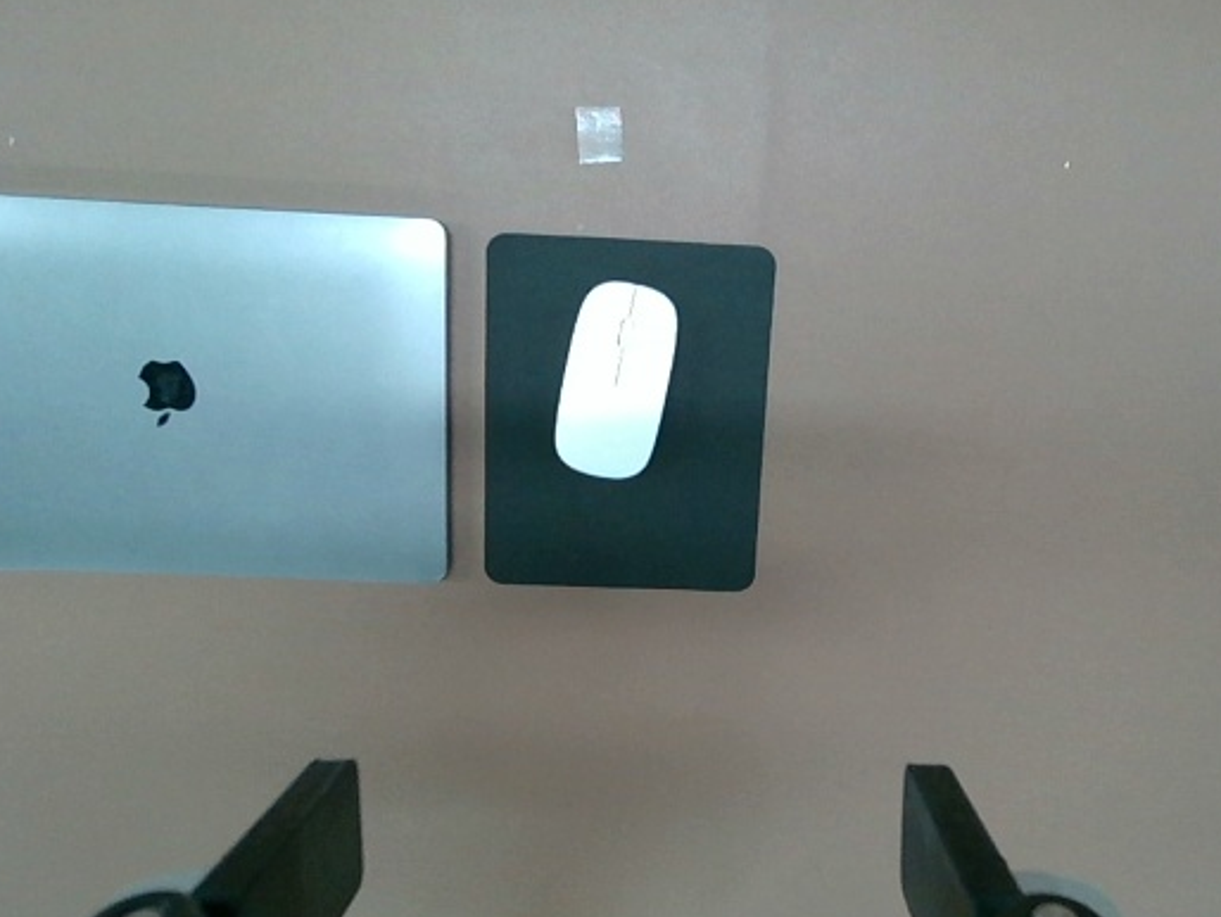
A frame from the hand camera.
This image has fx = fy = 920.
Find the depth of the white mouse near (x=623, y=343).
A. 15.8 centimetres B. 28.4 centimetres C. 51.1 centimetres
C
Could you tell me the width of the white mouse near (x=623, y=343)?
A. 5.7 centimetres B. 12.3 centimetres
A
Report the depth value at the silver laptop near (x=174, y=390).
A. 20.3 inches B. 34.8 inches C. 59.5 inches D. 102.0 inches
A
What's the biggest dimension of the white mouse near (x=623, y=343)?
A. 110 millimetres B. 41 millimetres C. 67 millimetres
A
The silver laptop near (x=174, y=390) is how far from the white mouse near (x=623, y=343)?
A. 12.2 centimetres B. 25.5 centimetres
B
